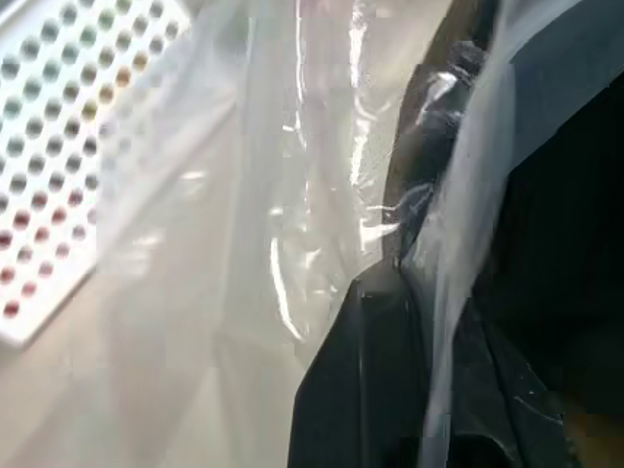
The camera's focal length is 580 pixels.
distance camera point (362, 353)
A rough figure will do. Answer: 7cm.
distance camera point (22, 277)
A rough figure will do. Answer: 36cm.
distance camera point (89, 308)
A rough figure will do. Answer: 36cm.
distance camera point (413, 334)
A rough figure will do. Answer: 7cm.
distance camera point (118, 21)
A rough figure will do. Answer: 36cm.
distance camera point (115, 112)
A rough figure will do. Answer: 37cm.
